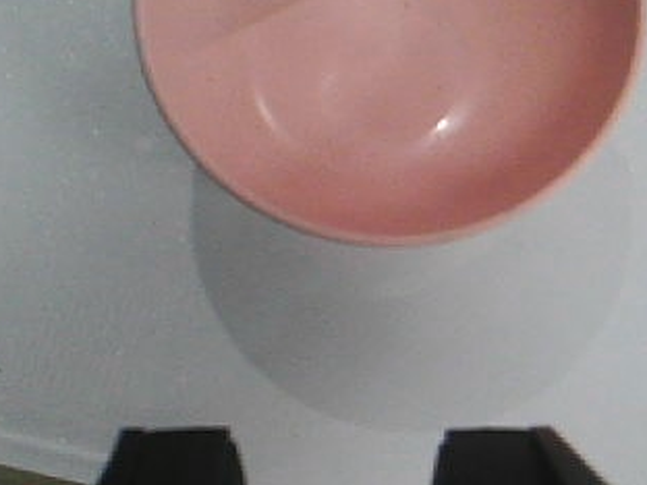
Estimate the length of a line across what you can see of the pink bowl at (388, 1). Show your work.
Real span ≈ 13.4 cm
Opposite edges: (135, 5), (641, 5)
Apparent span = 641 - 135 = 506 px
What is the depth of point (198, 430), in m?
0.108
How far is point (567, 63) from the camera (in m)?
0.302
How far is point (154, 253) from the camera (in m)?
0.314
